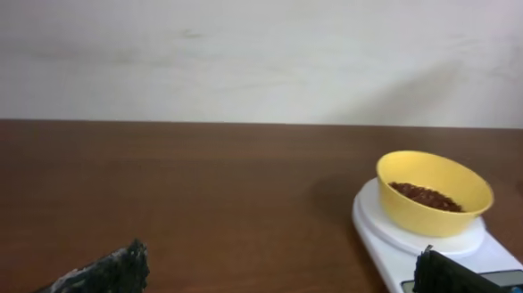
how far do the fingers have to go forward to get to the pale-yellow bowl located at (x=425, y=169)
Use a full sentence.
Along the tool axis, the pale-yellow bowl sits beyond the tool tip by 26.1 centimetres.
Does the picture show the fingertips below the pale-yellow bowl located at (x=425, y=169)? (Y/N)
Y.
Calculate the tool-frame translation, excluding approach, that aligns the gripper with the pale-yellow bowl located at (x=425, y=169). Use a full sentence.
In gripper coordinates, pointing the fingers straight at the pale-yellow bowl located at (x=425, y=169) calls for a shift of 18.1 centimetres right and 10.3 centimetres down.
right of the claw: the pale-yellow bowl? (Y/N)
Y
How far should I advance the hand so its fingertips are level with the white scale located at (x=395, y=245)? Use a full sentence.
Along where the gripper points, the separation between its tips and the white scale is 16.9 centimetres.
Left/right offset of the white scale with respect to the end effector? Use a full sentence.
Relative to the jaws, the side-to-side position of the white scale is 11.9 centimetres right.
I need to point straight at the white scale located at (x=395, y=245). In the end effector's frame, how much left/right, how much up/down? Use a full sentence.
Aligning the claw with the white scale located at (x=395, y=245) in the gripper frame takes 11.9 centimetres right and 14.7 centimetres down.
